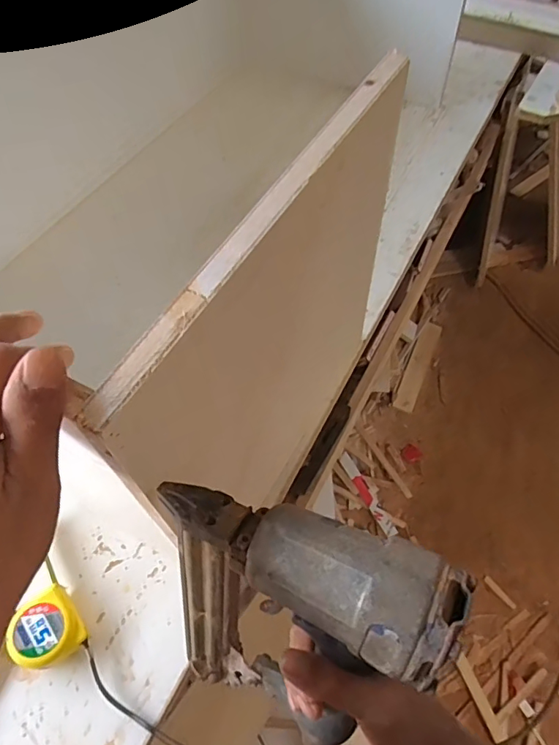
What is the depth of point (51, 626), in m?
0.479
